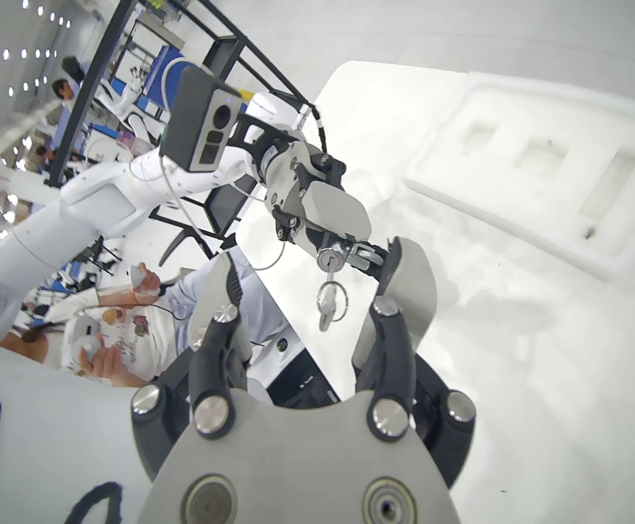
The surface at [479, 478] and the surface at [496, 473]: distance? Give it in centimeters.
2.2 cm
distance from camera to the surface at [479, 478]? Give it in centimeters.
27.6 cm
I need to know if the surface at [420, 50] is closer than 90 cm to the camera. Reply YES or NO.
NO
